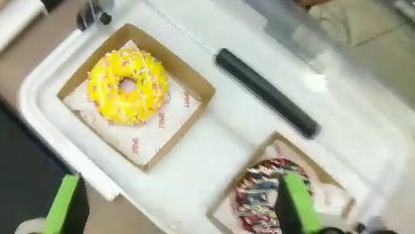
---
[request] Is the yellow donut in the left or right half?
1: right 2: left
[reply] 2
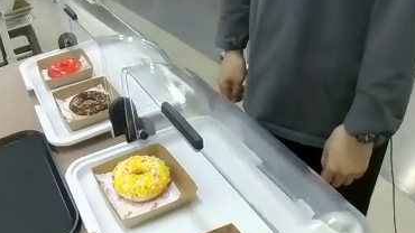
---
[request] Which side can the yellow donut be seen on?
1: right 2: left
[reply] 2
